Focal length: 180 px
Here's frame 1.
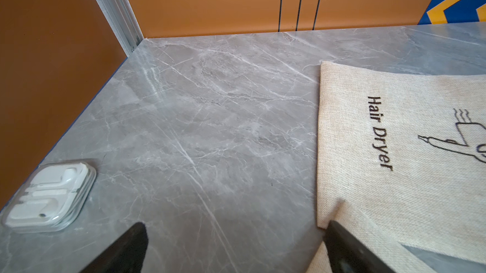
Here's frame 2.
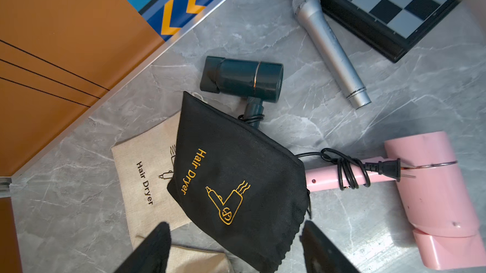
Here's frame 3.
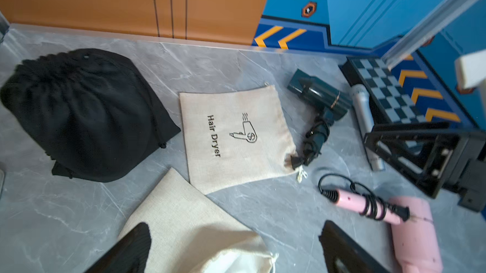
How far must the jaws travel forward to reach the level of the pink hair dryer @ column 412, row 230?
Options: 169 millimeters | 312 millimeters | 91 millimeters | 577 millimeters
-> 169 millimeters
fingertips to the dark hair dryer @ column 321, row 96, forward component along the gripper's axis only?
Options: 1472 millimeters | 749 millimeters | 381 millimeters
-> 381 millimeters
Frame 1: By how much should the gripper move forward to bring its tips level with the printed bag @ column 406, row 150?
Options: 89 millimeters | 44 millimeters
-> 89 millimeters
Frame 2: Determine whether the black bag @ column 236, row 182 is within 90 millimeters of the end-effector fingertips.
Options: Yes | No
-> No
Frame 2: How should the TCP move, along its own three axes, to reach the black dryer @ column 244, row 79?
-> 13 millimeters to the right, 11 millimeters up, 262 millimeters forward
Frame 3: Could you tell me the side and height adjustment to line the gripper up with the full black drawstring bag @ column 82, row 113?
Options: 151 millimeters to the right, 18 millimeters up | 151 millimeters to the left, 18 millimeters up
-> 151 millimeters to the left, 18 millimeters up
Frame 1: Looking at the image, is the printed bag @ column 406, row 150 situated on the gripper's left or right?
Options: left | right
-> right
